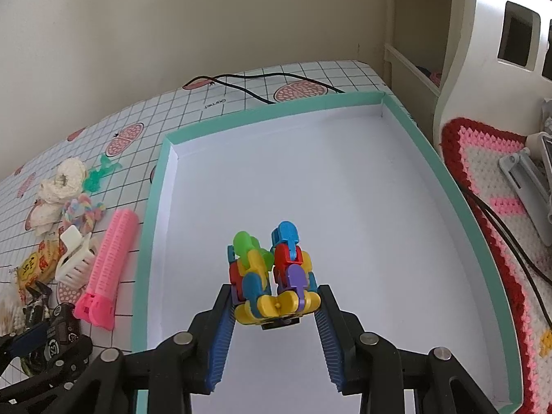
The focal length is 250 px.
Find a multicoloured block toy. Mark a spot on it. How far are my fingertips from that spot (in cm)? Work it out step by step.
Where the fingertips would meet: pixel (274, 294), depth ≈ 12.9 cm
Multicoloured block toy: pixel (258, 307), depth ≈ 9.2 cm
Forward = object depth - fingertip depth = 9.2 - 12.9 = -3.7 cm
Right of the fingertips ≈ -0.7 cm
Down from the fingertips ≈ -0.6 cm
Distance = √(forward² + right² + down²) = √((-3.7)² + (-0.7)² + (-0.6)²) = 3.8 cm
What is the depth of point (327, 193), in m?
0.193
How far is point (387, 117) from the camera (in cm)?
22.2
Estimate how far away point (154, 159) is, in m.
0.264
